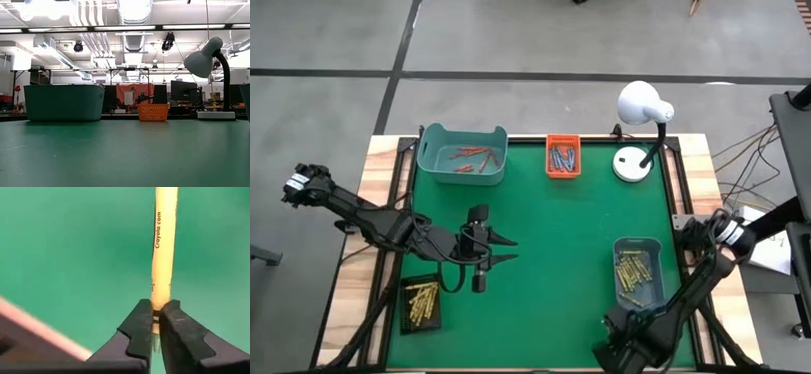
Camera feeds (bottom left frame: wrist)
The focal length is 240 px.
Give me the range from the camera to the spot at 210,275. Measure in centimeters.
around 14.0 centimeters
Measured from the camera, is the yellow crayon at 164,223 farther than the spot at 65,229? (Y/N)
N
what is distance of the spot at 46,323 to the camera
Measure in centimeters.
around 17.1 centimeters
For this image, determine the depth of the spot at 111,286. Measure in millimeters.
around 153 millimeters
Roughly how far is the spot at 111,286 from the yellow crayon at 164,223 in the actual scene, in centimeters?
around 7.3 centimeters
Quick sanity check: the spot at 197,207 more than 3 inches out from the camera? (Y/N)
Y
